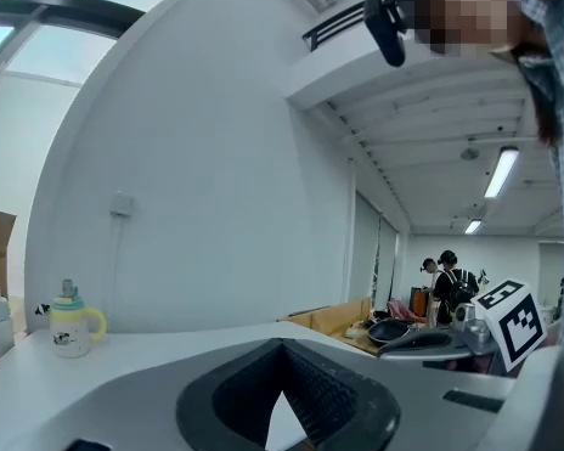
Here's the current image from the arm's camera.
* **camera depth of point (163,206):** 74 centimeters
* **nearer the camera, point (144,237) or point (334,325):** point (144,237)
* **camera depth of point (178,99):** 80 centimeters
* **greater camera distance (point (354,265), point (286,314)):** point (354,265)
* **point (304,230) depth from viewpoint:** 145 centimeters
